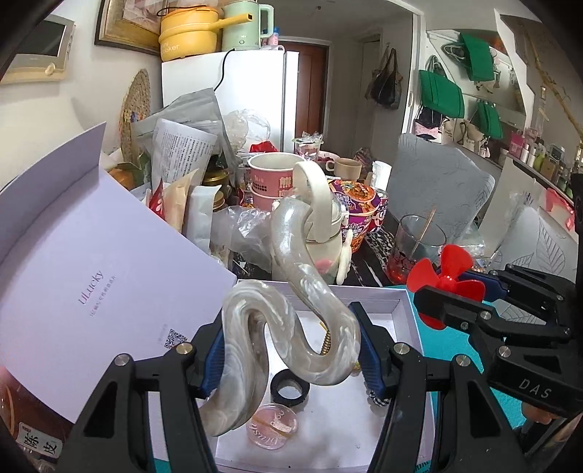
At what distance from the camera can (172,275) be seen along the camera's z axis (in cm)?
19.7

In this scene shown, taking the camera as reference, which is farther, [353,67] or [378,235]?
[353,67]

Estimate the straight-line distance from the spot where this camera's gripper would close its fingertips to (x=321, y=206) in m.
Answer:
0.123

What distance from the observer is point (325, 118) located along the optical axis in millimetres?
3153

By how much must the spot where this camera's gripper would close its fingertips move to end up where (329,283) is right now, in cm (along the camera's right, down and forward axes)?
(5.1, 1.3, 14.8)

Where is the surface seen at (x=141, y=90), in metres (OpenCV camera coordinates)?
(-0.335, -0.353, 0.325)

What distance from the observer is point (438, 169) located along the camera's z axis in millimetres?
608

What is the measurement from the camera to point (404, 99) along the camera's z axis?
4.467 ft

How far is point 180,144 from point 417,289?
38.5cm

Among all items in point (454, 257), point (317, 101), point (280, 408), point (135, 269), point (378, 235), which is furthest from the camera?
point (317, 101)

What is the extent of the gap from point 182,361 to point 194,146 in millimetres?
351

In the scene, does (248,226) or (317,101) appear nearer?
(248,226)

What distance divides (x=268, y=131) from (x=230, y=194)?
246 millimetres

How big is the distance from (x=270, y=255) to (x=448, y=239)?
0.576 metres

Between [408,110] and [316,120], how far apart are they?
2.259 meters

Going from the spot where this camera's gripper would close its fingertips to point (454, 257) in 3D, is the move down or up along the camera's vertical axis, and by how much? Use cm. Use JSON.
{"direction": "up", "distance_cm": 2.8}

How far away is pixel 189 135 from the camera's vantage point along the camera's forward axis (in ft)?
1.028

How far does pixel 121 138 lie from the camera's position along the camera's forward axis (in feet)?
0.969

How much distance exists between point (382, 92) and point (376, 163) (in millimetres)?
1678

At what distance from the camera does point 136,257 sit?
0.173 m

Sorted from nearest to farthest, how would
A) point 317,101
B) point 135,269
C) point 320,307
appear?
1. point 320,307
2. point 135,269
3. point 317,101

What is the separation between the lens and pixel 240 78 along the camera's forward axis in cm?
61.2

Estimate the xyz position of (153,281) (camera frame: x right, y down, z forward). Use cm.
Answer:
(-12.6, 3.3, 17.8)

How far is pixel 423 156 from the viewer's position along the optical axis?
0.666 m

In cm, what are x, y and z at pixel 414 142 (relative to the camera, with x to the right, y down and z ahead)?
(47.3, -39.5, 69.0)

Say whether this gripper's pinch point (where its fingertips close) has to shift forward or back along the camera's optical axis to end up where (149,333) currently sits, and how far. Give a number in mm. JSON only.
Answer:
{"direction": "forward", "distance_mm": 21}

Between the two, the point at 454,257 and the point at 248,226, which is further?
the point at 248,226
